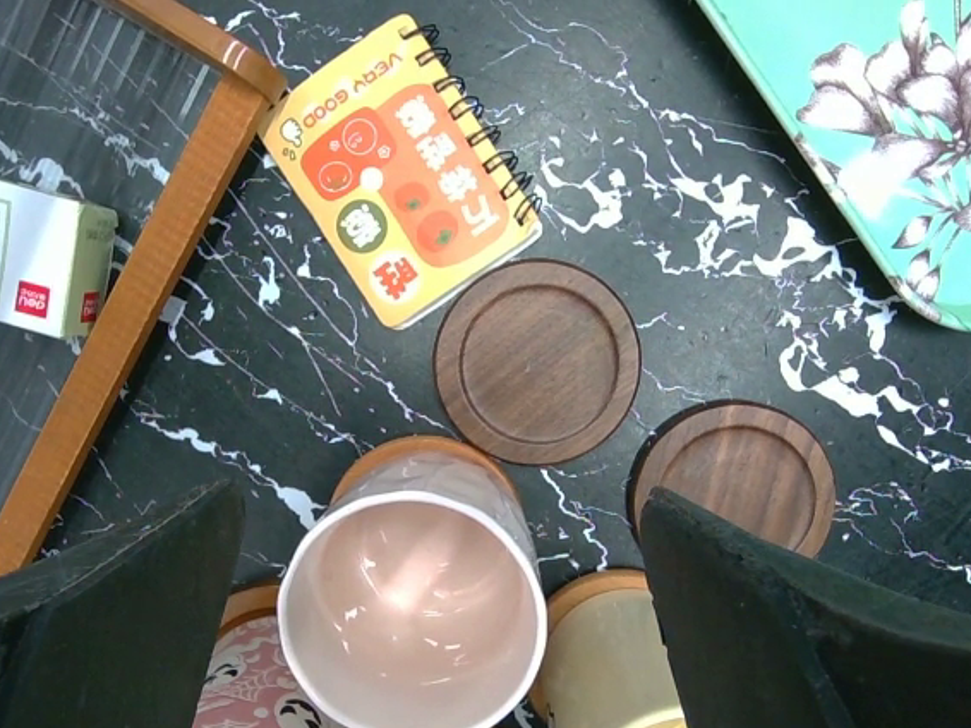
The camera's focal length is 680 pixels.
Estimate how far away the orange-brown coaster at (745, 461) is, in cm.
29.6
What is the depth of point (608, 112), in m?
0.28
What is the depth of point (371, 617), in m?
0.28
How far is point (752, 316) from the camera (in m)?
0.29
